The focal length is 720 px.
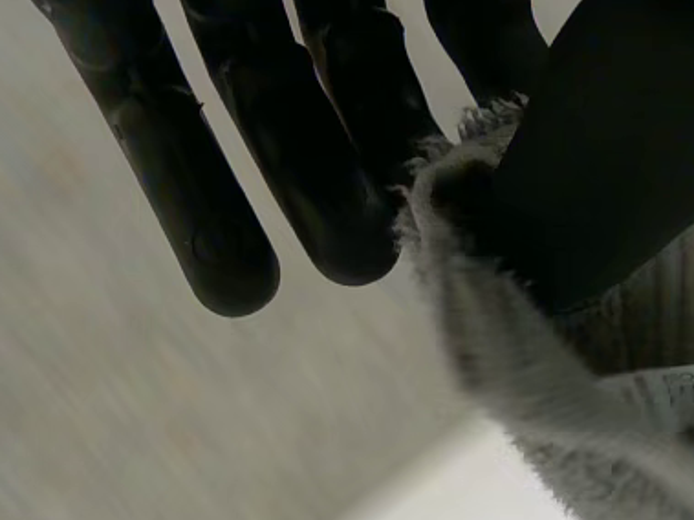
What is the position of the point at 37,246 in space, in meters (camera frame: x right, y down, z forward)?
(-0.253, -0.010, 0.629)

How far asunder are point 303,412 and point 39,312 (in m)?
0.24

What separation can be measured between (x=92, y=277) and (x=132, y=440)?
144 millimetres

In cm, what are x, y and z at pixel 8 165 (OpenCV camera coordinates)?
(-27.3, -7.6, 62.6)

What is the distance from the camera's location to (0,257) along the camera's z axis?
2.050 ft

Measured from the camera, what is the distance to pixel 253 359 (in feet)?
2.16

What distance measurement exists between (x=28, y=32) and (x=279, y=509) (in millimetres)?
460

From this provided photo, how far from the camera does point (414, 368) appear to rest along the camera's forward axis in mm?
686

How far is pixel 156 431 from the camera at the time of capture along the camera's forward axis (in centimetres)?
64.2

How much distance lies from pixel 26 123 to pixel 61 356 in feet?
0.64

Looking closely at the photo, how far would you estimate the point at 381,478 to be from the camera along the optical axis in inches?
26.63

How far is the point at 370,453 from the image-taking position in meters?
0.68

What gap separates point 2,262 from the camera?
2.050 feet

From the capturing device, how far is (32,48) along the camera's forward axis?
0.63 metres

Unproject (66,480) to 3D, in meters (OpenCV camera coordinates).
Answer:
(-0.234, 0.187, 0.630)

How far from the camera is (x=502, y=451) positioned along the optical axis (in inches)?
23.84

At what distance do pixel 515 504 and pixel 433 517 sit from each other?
0.08 metres
